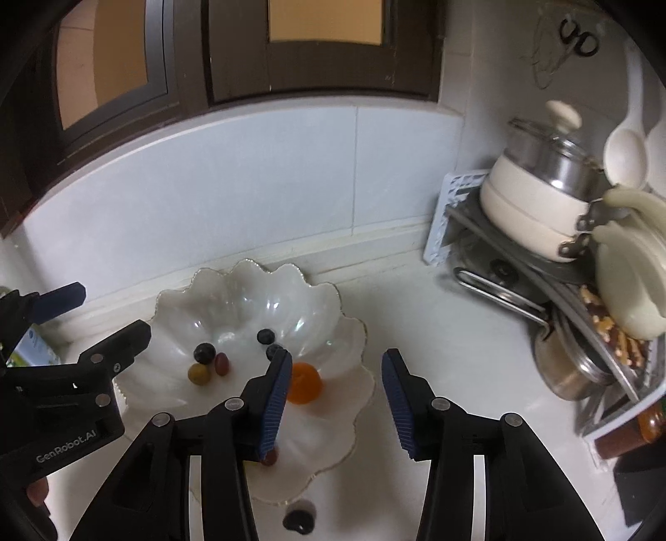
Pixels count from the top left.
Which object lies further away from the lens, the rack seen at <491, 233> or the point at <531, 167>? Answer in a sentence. The rack seen at <491, 233> is deeper.
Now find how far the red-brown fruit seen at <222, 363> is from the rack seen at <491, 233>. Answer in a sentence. That's roughly 14.2 inches.
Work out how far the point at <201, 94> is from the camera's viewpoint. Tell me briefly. Approximately 8.8 inches.
